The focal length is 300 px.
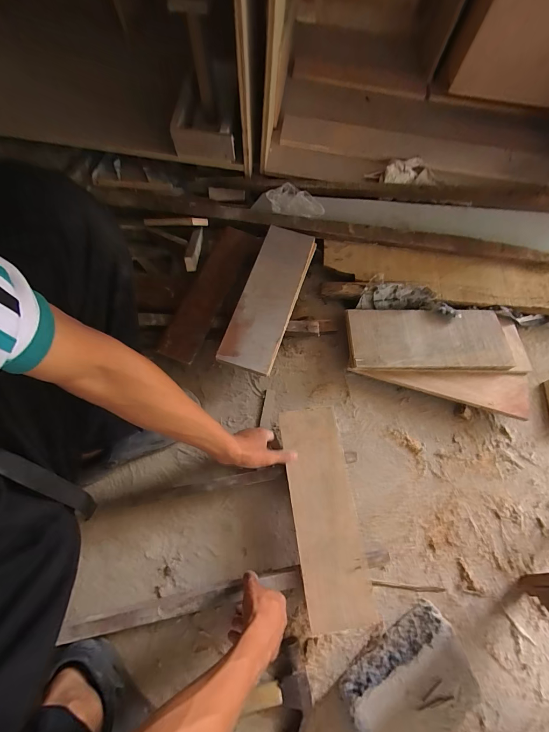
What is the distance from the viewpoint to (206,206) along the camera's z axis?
74.9 centimetres

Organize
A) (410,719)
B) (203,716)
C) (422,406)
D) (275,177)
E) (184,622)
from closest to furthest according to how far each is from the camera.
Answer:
(203,716), (410,719), (184,622), (422,406), (275,177)

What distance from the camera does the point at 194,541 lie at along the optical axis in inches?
22.40

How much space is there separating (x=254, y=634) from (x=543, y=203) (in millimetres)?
1136

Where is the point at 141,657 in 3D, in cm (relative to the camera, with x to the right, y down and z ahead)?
(-22.1, 48.4, 50.1)

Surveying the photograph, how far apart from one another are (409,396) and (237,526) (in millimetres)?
452

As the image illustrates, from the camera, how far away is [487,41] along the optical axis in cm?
79.4

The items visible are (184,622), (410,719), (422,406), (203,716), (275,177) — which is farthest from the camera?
(275,177)

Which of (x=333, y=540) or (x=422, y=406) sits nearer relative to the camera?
(x=333, y=540)

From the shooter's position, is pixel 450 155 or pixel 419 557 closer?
pixel 419 557

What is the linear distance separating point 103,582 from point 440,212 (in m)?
1.11

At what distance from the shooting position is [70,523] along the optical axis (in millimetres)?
400

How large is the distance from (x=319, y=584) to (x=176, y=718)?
11.12 inches

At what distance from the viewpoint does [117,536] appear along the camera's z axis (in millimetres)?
562

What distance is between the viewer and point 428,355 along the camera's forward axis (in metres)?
0.65

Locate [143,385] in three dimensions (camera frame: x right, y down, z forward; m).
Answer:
(-0.153, 0.023, 0.354)

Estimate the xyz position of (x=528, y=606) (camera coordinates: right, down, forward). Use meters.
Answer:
(0.462, 0.436, 0.548)

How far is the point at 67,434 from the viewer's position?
39.8cm

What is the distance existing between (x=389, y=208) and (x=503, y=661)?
3.152 ft

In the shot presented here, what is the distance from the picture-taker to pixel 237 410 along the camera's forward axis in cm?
64.6

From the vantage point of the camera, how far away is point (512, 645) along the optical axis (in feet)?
1.73

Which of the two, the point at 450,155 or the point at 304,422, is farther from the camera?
the point at 450,155

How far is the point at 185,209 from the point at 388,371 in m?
0.62
